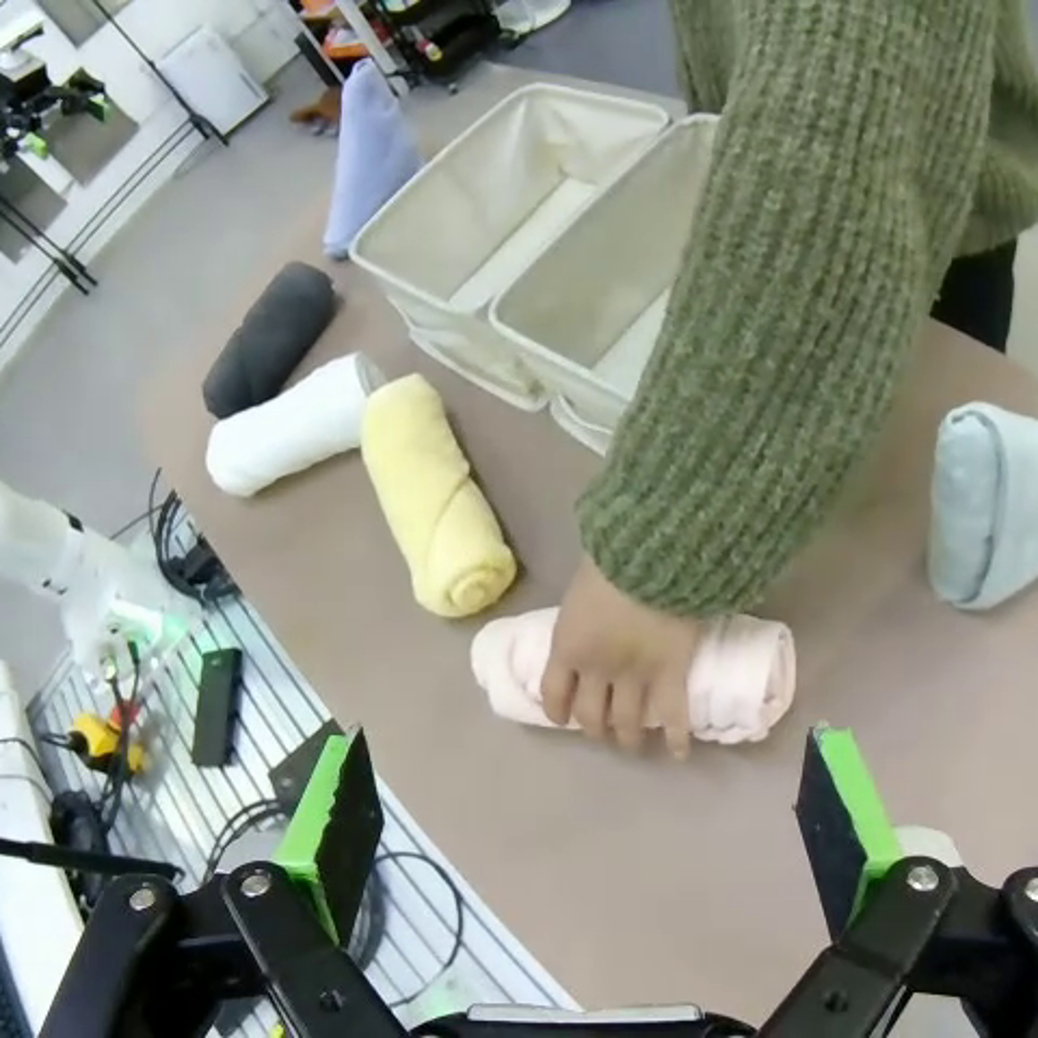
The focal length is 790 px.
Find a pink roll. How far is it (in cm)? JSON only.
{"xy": [740, 686], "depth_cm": 45.9}
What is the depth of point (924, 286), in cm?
35.2
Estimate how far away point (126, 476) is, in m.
2.40
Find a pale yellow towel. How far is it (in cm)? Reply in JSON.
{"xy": [444, 524], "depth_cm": 61.6}
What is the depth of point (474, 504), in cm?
63.6
